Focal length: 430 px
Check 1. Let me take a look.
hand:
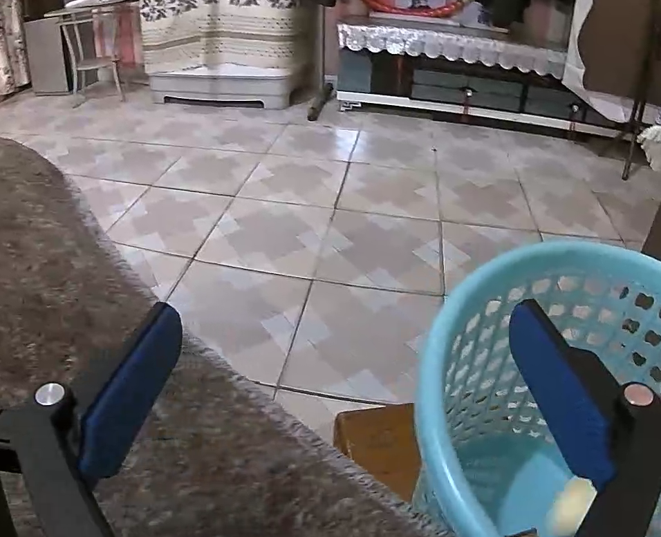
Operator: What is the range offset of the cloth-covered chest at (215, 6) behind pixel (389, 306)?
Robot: 596 millimetres
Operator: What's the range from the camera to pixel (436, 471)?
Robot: 151 millimetres
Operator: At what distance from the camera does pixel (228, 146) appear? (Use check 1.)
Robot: 1503 millimetres
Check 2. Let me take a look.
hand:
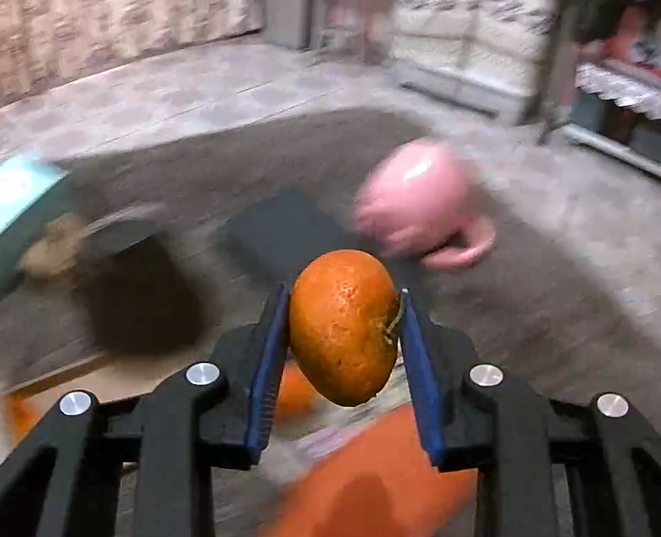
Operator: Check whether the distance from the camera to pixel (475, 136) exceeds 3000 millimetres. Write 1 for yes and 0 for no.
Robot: 0
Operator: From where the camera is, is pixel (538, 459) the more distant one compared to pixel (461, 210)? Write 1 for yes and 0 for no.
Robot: 0
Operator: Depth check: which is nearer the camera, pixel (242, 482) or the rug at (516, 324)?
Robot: Pixel (242, 482)
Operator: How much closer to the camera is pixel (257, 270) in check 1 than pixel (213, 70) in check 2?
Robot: 1088 millimetres
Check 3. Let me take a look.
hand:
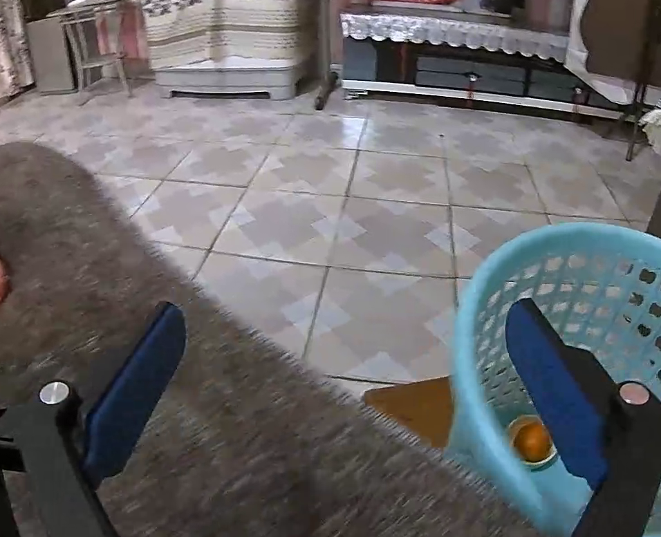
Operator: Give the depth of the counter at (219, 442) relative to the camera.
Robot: 171 millimetres
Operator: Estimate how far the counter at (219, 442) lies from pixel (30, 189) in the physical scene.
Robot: 291 millimetres
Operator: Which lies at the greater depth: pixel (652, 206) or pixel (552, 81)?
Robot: Pixel (552, 81)
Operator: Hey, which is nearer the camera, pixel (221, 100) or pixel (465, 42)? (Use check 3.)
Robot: Pixel (465, 42)
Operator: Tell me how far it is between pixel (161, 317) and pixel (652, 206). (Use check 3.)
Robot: 1578 millimetres
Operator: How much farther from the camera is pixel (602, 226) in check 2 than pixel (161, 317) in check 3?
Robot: 1151 millimetres
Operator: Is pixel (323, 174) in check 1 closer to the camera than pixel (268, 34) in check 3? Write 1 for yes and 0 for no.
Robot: 1
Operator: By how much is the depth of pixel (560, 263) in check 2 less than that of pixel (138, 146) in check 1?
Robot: 1174 millimetres
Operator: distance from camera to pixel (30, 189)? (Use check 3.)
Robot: 307 millimetres
